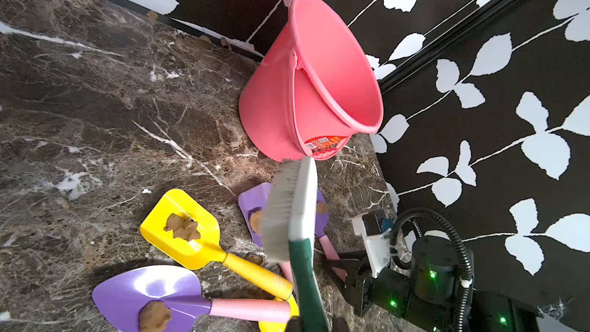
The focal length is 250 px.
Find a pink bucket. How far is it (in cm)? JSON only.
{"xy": [310, 100], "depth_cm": 31.7}
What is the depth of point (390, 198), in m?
0.758
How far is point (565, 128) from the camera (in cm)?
55.7
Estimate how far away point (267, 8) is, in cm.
46.1
